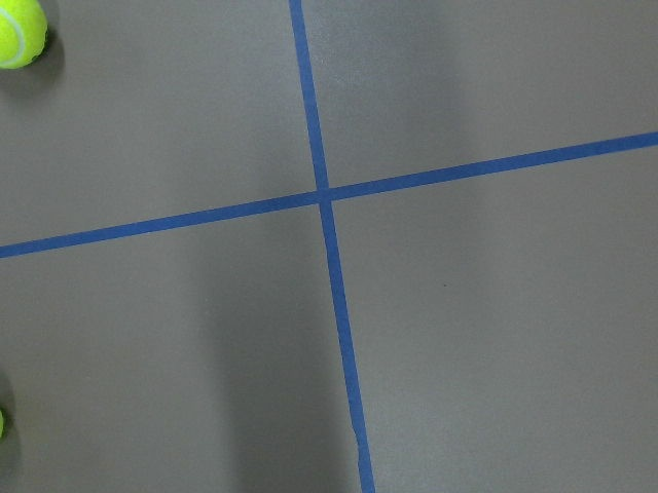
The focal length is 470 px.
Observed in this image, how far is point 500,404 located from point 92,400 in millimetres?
325

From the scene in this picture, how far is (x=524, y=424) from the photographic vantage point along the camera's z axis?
350mm

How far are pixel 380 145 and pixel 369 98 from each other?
1.54 inches

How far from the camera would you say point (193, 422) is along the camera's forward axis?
14.91 inches

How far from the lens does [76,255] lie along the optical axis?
398 mm

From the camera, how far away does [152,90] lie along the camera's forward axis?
1.306 feet

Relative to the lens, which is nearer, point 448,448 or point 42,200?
point 448,448

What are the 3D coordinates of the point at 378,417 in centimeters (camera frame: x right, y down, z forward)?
(3.8, 13.2, 36.2)

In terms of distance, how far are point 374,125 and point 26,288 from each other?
322 millimetres

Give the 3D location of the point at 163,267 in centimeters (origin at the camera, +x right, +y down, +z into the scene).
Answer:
(-13.5, 1.9, 38.9)

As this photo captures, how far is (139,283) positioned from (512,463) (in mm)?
322

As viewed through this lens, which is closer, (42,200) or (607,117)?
(607,117)

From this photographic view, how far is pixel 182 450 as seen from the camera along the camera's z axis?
0.378 meters

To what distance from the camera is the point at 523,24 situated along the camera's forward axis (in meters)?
0.365

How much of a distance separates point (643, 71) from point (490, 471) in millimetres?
320

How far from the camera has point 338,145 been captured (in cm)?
37.7

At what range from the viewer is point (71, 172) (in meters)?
0.403

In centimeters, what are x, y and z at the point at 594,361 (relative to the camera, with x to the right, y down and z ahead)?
(19.4, 8.5, 34.6)

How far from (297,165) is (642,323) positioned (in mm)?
282

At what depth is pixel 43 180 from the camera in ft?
1.330

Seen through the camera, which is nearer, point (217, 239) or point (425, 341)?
point (425, 341)
